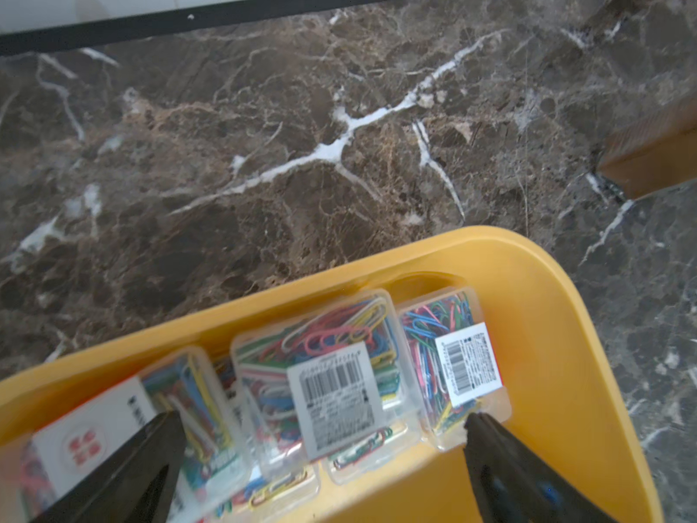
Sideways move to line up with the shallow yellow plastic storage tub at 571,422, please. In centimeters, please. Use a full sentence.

The left/right displacement of the shallow yellow plastic storage tub at 571,422 relative to the tool tip is 11.8 cm to the right.

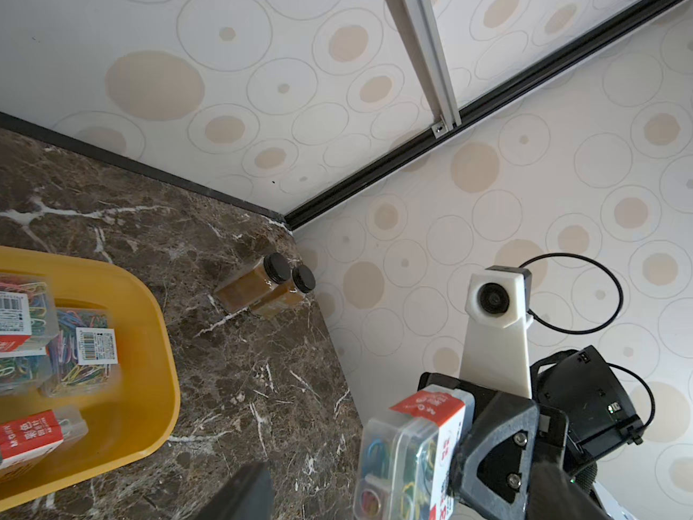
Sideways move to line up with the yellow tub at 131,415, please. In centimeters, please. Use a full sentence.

The left/right displacement of the yellow tub at 131,415 relative to the tool tip is 24.9 cm to the left.

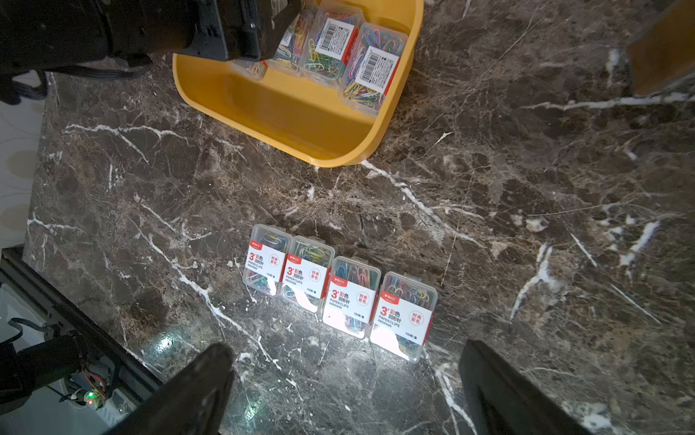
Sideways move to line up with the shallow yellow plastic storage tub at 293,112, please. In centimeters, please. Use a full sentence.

The left/right displacement of the shallow yellow plastic storage tub at 293,112 relative to the tool tip is 6.5 cm to the left.

